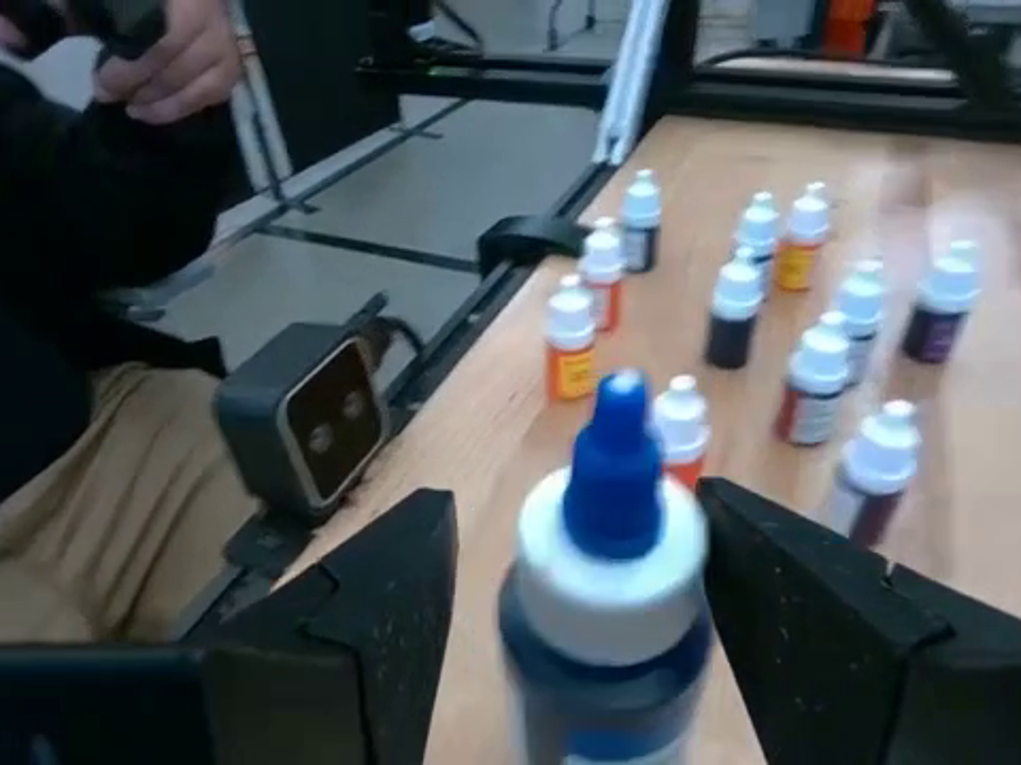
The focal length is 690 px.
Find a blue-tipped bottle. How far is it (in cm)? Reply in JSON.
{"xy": [605, 623], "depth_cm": 9.1}
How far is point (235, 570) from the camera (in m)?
0.21
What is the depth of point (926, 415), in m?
0.25
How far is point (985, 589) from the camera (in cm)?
19.3
